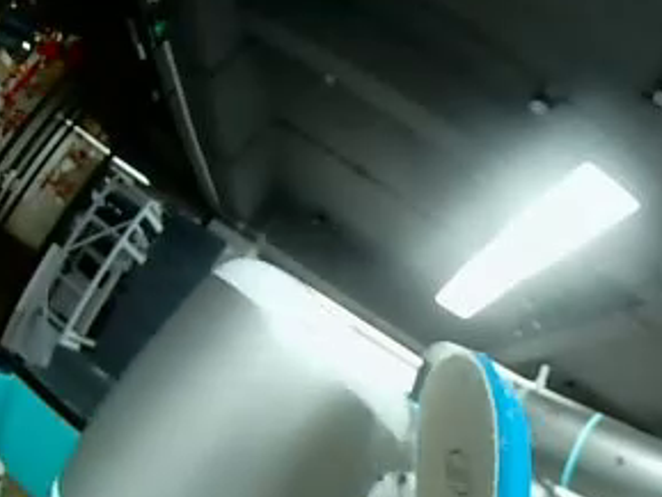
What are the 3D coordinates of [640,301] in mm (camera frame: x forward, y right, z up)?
(2449, 1820, -257)

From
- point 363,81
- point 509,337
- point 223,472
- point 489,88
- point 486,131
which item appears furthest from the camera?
point 509,337

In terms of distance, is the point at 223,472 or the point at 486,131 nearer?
the point at 223,472

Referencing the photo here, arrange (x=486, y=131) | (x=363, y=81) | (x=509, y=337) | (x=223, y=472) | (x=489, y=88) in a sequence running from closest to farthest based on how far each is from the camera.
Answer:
(x=223, y=472)
(x=489, y=88)
(x=486, y=131)
(x=363, y=81)
(x=509, y=337)

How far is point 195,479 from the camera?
12.1cm

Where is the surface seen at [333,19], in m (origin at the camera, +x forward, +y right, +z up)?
(2.506, -0.085, 1.273)

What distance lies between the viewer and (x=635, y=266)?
2343 millimetres

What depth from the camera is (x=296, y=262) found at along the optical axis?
503.7cm

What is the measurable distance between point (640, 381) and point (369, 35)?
10.110 feet

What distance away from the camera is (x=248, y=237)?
5.307 metres

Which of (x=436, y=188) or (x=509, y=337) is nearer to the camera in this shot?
(x=436, y=188)

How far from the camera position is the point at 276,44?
9.514 ft

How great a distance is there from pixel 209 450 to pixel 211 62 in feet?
11.989

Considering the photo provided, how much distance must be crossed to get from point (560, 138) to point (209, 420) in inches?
93.50

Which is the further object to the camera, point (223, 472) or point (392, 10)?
point (392, 10)

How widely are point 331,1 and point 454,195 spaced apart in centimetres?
143.4

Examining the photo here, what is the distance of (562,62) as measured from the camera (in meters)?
1.842

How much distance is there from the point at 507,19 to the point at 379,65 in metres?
0.837

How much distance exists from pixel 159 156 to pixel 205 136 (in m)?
0.628

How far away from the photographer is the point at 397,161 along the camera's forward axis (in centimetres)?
305.9

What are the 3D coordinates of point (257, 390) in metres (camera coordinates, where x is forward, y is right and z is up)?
(0.127, -0.021, -0.037)

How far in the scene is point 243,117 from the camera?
3.746 meters

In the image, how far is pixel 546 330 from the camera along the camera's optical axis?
3314mm
